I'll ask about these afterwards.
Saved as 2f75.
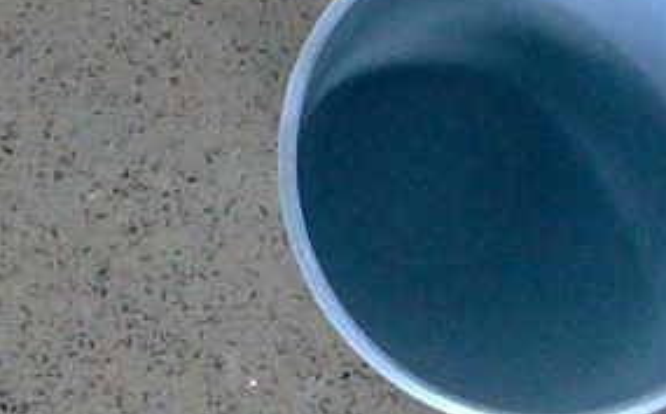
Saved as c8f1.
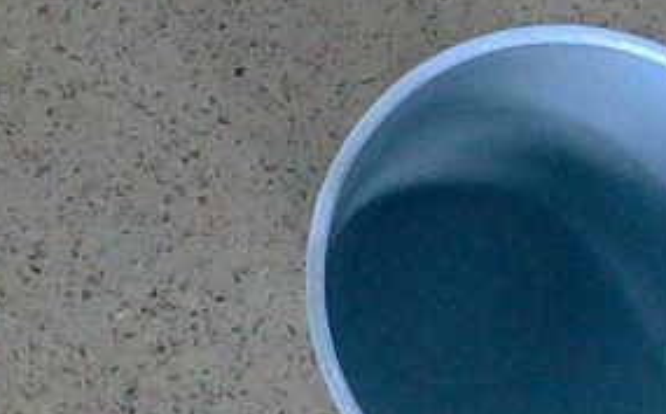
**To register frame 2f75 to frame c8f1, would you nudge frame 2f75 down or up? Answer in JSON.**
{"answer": "down"}

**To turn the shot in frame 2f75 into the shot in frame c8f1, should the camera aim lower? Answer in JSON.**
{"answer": "no"}

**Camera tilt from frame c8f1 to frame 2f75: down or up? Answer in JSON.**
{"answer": "down"}

